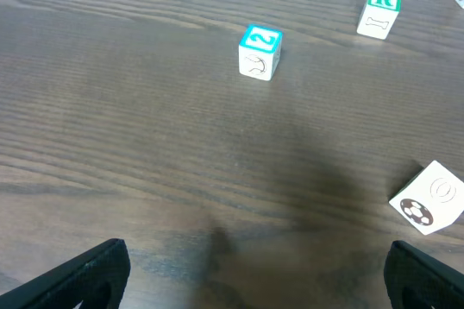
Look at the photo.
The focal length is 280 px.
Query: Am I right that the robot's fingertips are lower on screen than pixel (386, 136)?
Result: yes
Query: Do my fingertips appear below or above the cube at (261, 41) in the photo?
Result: below
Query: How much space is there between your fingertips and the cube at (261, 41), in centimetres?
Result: 18.0
